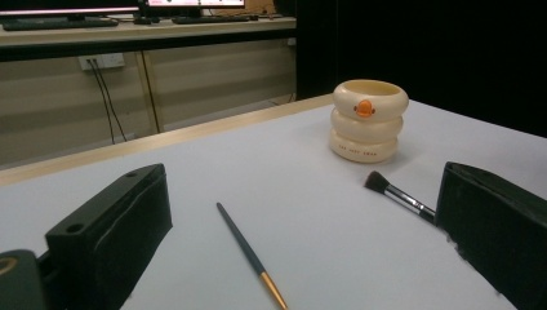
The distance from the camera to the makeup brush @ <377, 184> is 13.4 inches.
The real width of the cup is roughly 3.8 inches.
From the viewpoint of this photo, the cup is 13.9 inches away.
